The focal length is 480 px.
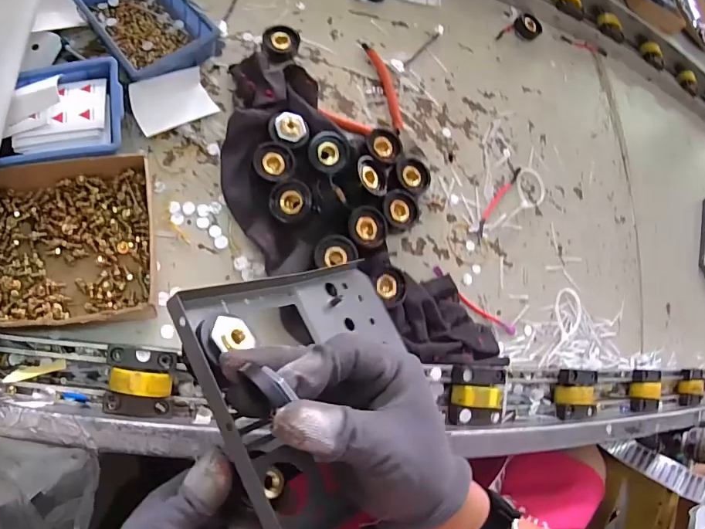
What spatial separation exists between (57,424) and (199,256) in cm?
19.0

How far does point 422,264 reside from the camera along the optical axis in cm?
46.5

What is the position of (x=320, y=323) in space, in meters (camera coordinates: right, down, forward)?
(-0.022, 0.041, 0.327)

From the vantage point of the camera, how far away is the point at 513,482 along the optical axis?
43.0 centimetres

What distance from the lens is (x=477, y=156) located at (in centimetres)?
52.0

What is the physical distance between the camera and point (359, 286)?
0.37 meters

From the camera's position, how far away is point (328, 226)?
413mm

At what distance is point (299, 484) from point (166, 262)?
0.23 metres

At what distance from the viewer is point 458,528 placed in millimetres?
226

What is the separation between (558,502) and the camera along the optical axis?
0.40 meters

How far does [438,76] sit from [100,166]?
0.39 meters

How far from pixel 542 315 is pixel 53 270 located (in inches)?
19.57

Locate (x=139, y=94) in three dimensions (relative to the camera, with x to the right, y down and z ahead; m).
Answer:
(-0.184, -0.161, 0.384)

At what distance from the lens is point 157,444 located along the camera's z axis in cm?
27.8

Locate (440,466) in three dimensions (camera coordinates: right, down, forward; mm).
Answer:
(50, 99, 224)

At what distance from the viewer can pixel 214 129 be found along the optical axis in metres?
0.42
